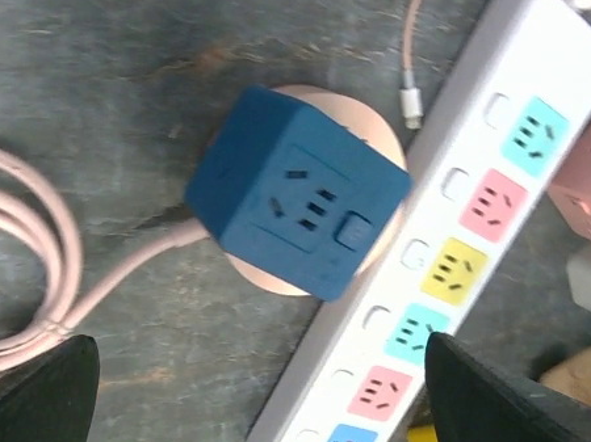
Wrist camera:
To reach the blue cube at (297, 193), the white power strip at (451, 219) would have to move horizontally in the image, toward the left.
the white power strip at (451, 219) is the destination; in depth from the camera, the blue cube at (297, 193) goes farther
